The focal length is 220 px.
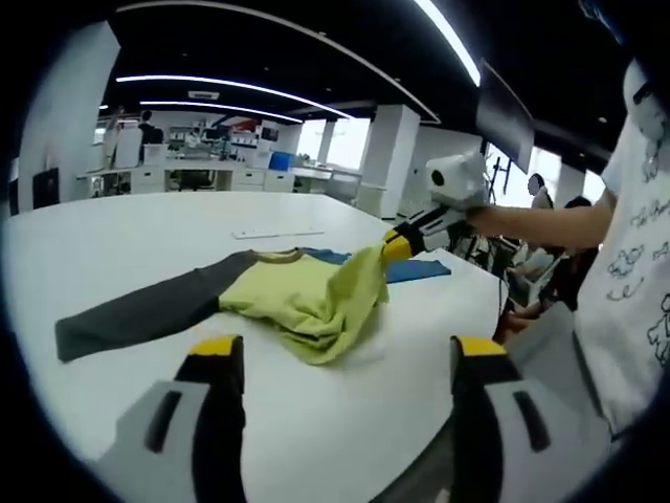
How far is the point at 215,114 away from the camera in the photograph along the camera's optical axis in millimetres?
4869

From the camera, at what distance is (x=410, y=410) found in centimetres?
20.0

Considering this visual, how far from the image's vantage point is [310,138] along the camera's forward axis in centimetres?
577.7

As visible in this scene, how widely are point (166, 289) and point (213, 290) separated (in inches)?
3.46

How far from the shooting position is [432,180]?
276mm

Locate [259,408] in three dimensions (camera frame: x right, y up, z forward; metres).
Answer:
(-0.088, -0.169, 0.169)

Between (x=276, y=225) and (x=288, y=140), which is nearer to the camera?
(x=276, y=225)

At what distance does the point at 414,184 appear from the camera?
5240mm

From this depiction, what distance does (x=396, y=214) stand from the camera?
5.106 m

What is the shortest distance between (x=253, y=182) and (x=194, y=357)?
256.3cm

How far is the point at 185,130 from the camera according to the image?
4.264 metres

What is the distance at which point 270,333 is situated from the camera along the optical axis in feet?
0.913

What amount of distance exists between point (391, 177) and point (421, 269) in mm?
4292

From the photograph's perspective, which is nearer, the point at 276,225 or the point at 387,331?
the point at 387,331

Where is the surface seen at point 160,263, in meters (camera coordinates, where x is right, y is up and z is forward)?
(-0.375, -0.038, 0.334)

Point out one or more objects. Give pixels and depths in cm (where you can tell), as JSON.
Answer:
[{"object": "garment", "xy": [304, 299], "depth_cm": 30.7}, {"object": "white table", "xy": [126, 241]}, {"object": "dark grey sleeve", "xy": [136, 314]}]

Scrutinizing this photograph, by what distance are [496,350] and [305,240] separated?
583 mm

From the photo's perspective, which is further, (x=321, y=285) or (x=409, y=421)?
(x=321, y=285)
